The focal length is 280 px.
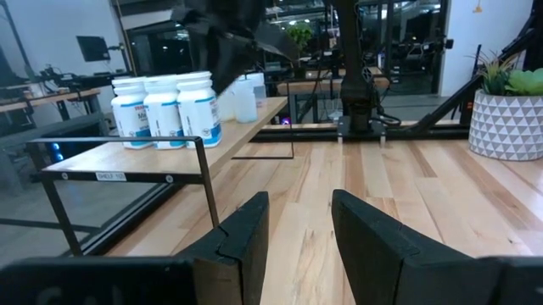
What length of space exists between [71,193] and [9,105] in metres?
1.05

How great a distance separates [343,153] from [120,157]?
480 millimetres

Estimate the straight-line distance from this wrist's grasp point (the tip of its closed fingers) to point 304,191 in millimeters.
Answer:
398

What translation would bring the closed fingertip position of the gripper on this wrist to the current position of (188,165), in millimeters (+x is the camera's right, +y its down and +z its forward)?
(-92, -9, 155)

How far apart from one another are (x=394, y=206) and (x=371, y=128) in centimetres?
33.4

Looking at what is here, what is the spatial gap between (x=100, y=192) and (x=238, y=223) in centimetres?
301.0

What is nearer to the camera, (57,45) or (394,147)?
(394,147)

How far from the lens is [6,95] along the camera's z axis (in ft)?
9.47

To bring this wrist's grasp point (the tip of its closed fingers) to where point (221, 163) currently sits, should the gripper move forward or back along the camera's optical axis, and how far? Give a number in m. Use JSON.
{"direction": "forward", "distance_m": 0.175}

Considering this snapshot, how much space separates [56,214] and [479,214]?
53.7cm

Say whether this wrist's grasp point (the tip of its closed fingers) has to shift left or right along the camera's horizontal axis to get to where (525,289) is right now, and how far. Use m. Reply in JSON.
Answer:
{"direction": "right", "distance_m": 0.023}

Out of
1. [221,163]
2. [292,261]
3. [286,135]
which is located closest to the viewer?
[221,163]

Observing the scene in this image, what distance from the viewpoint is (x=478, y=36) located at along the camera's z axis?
12.550ft

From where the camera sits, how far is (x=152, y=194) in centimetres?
50.6

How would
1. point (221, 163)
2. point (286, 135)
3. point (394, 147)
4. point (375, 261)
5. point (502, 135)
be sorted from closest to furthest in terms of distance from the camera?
point (375, 261)
point (221, 163)
point (502, 135)
point (394, 147)
point (286, 135)

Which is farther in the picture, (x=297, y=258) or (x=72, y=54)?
(x=72, y=54)

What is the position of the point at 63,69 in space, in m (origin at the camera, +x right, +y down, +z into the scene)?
(-2.853, -1.162, 3.674)

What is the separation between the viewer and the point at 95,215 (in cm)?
217.6

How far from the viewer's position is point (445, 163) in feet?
1.81

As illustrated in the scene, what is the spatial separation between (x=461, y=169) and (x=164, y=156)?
0.53 m

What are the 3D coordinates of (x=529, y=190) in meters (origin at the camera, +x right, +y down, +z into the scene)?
(0.406, 0.055, 0.432)

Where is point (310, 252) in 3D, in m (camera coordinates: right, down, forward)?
(0.046, 0.123, 0.350)

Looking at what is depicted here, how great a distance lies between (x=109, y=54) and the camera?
3862mm

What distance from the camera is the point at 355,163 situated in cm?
59.2

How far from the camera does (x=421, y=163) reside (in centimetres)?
56.1

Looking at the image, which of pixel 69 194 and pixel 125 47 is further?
pixel 125 47

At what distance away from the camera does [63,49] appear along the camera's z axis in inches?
143.75
